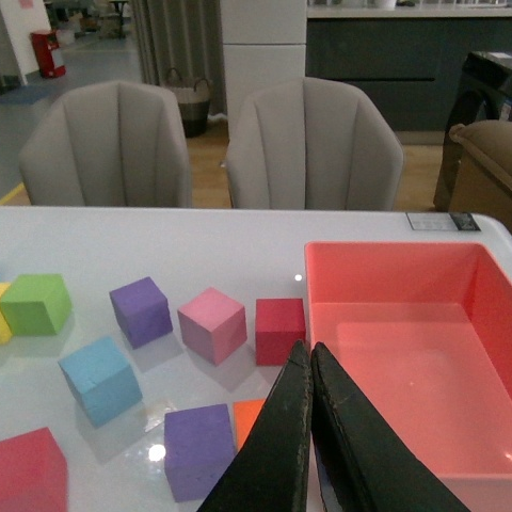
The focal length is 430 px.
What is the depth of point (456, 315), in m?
0.61
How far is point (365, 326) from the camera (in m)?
0.59
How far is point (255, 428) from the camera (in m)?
0.07
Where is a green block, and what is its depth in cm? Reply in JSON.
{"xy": [35, 306], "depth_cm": 54.9}
